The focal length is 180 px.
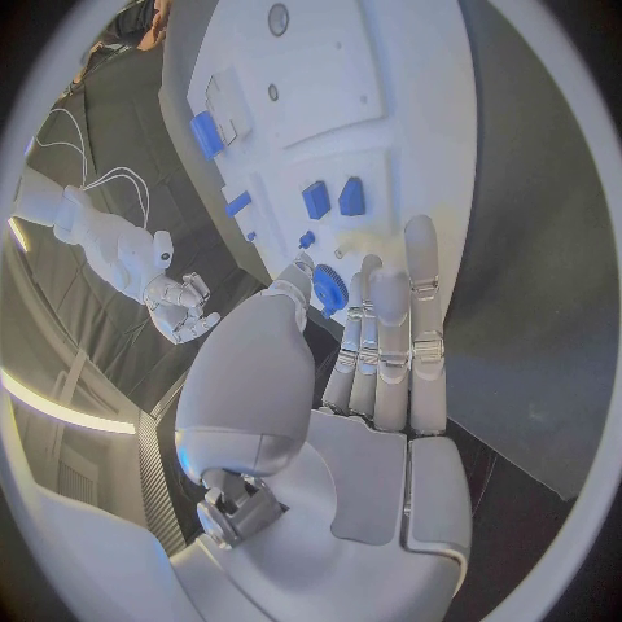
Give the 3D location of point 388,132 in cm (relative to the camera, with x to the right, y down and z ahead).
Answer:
(4.5, -8.8, 8.2)

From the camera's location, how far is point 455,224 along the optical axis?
3.35 inches

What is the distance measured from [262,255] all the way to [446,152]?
0.345m

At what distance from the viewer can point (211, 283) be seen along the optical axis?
1.122 meters

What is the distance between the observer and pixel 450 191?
77 mm

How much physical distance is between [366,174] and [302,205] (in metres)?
0.086

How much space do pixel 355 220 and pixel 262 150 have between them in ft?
0.439

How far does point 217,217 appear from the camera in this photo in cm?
51.4

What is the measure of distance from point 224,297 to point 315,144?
129.8cm

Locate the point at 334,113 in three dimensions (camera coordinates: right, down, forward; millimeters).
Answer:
(14, -106, 89)

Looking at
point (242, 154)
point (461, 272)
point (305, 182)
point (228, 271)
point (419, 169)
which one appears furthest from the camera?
point (228, 271)

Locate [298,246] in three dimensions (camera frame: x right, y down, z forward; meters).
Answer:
(-0.021, -0.069, 0.226)

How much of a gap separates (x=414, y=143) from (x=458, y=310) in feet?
0.388

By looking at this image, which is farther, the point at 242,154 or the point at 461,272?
the point at 242,154

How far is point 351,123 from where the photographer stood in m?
0.088

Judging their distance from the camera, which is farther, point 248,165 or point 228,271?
point 228,271

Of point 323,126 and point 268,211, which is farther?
point 268,211

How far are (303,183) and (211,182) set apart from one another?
0.379 meters

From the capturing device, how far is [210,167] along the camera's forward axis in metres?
0.328

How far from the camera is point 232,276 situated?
123.6 cm

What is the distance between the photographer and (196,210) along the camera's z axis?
0.954 metres

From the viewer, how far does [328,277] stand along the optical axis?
0.202 m

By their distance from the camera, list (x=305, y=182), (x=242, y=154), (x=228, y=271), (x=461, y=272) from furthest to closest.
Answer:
(x=228, y=271) → (x=242, y=154) → (x=305, y=182) → (x=461, y=272)
